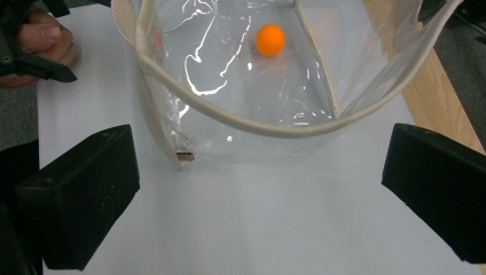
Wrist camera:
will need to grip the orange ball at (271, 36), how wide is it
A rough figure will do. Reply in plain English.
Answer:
Just about 40 mm.
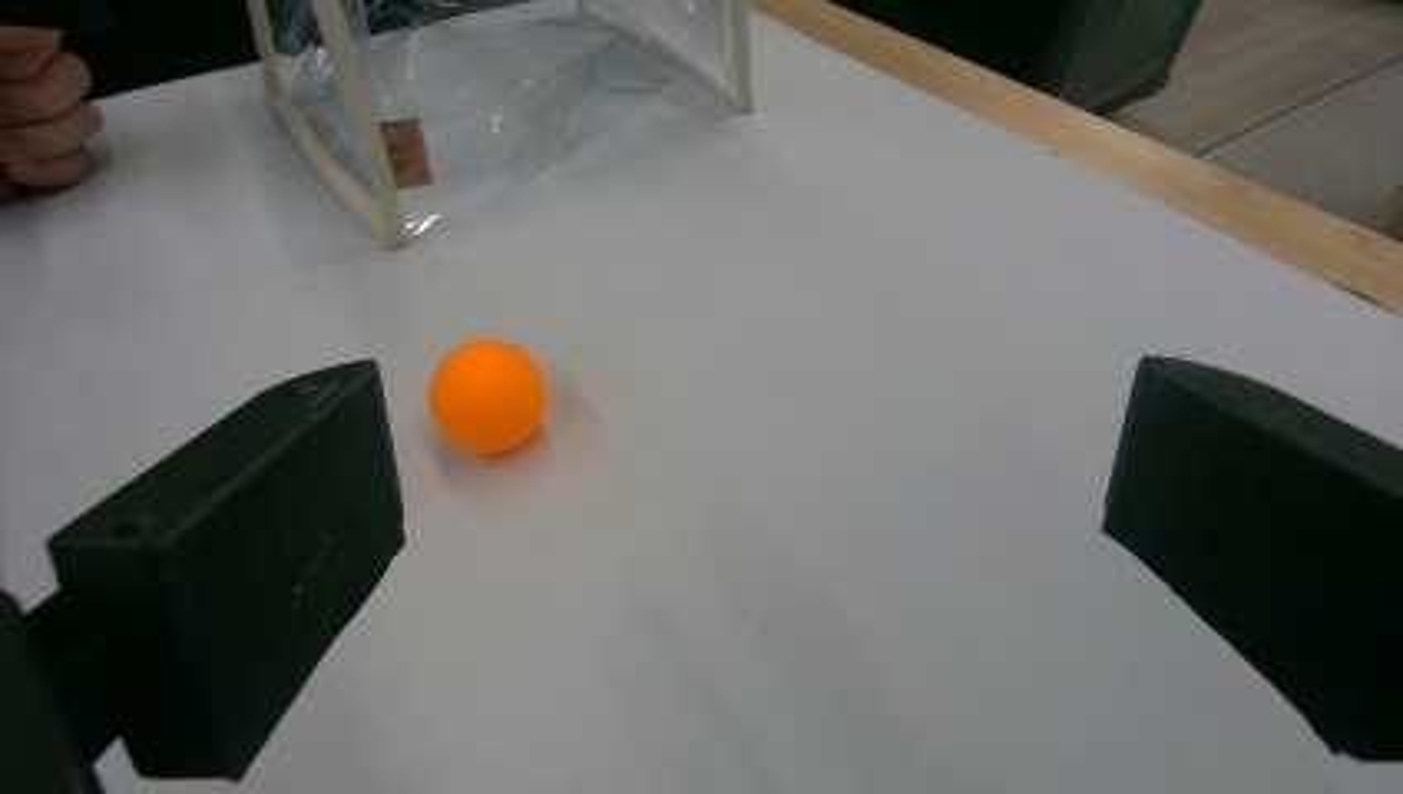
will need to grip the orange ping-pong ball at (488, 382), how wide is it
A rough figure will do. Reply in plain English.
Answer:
Just about 38 mm.
